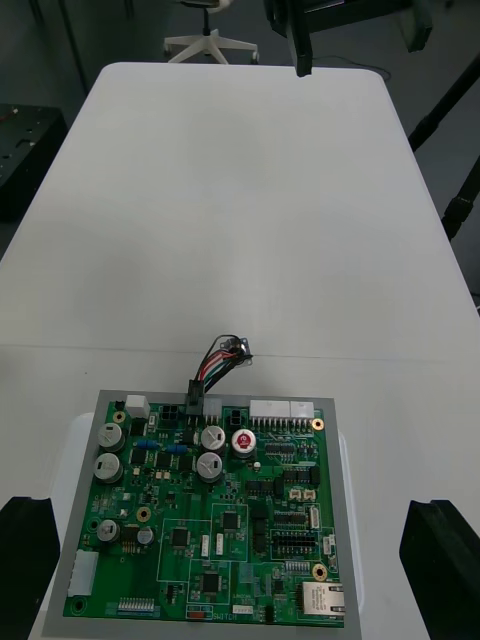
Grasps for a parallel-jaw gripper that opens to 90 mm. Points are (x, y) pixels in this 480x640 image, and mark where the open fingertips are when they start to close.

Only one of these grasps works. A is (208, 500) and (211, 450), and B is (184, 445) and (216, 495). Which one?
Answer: B

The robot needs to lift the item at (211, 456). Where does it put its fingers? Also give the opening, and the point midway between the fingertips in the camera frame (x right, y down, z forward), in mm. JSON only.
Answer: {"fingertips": [[206, 509], [219, 409]], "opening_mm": 73, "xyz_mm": [-15, 100, 292]}

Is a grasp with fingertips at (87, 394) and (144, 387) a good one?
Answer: No

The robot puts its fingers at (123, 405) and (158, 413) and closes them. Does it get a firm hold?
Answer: Yes

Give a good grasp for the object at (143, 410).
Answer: [[138, 429], [142, 392]]

